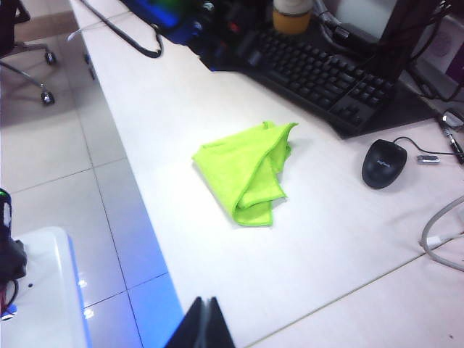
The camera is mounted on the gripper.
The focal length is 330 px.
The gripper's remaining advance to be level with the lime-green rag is 0.40 m.
